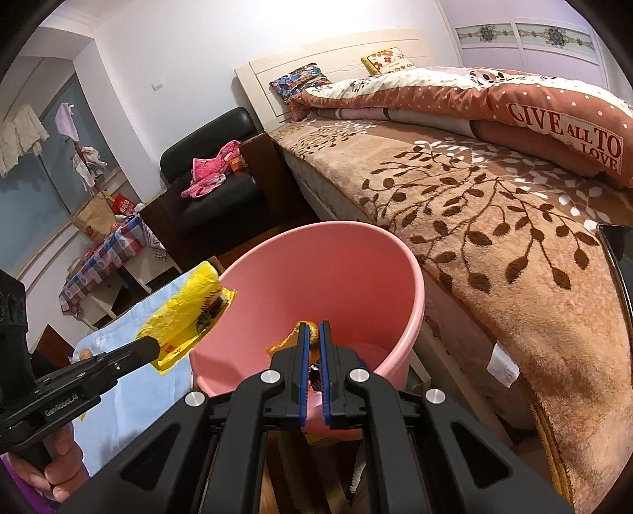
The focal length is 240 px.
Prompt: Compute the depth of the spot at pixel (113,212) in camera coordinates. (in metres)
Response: 1.50 m

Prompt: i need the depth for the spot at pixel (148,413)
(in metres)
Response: 0.20 m

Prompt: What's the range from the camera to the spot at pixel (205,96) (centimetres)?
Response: 143 cm

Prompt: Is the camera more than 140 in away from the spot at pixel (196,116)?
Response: no

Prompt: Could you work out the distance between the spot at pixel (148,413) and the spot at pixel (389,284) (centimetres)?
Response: 32 cm

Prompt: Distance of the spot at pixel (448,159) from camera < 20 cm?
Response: no

